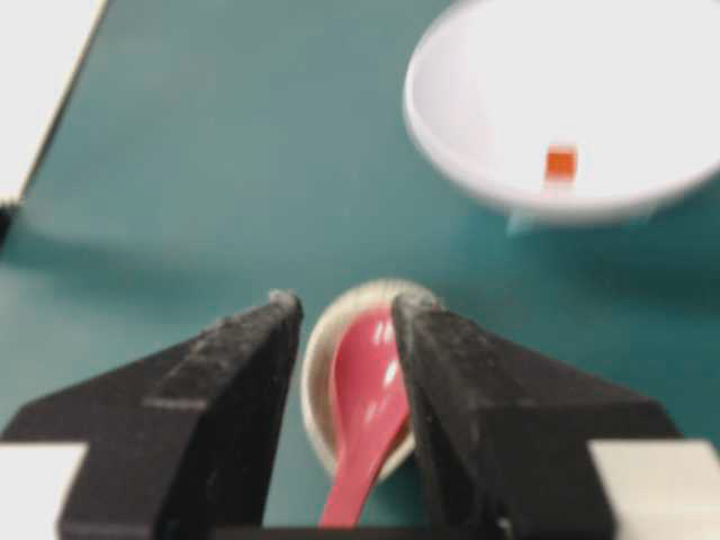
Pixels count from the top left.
Q1. Answer this for the image: the spot at [604, 156] closer to the camera than the spoon @ [371, 416]?
A. No
B. Yes
A1. A

Q2. At what distance from the camera does the spot at [299, 520] appear?
A. 0.115 metres
B. 0.298 metres
C. 0.185 metres
D. 0.071 metres
A2. B

Q3. How far is the spot at [185, 182] from where the picture was taken?
A. 0.905 metres
B. 0.444 metres
A3. B

Q4. How far is the spot at [345, 120] from me, looking through this camera?
A. 0.442 metres
B. 0.770 metres
A4. A

